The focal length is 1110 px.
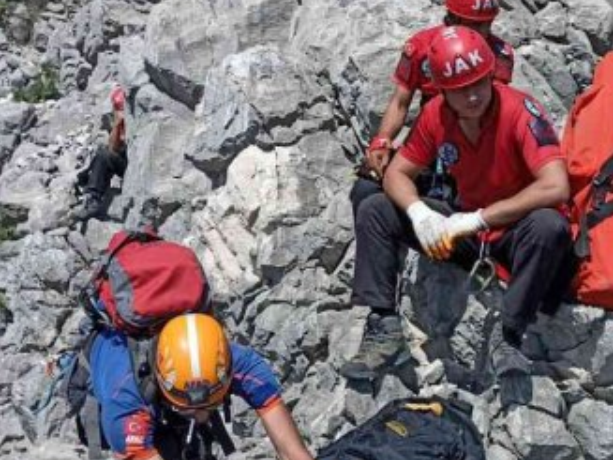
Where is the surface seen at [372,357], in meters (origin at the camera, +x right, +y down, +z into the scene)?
(0.44, 0.85, 7.37)

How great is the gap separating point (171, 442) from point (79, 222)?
4.82 m

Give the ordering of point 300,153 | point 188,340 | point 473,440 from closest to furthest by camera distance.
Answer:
point 188,340, point 473,440, point 300,153

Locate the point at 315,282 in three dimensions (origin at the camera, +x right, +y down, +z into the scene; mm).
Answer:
(77, 391, 8306)

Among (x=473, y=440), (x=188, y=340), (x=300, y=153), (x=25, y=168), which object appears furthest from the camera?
(x=25, y=168)

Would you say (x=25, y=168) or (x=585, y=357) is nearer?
(x=585, y=357)

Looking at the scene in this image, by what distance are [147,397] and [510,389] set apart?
8.17 ft

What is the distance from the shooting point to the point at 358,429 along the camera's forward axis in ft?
23.5

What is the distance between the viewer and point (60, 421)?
9148 mm

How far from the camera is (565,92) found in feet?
27.7

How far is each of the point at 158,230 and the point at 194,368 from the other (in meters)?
3.89

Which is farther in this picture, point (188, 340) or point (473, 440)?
point (473, 440)

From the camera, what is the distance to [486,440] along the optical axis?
7.38 meters

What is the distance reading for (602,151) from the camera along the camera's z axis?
7.40 m

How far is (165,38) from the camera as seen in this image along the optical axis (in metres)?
11.0

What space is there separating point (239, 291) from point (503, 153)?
253cm

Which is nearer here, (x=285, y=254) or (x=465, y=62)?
(x=465, y=62)

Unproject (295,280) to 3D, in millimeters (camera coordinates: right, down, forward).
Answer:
(-76, 379, 8369)

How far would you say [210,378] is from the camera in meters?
6.02

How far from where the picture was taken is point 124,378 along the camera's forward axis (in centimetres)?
640

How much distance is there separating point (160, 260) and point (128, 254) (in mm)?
231

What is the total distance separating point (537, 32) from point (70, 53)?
742 cm

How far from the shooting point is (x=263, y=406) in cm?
648
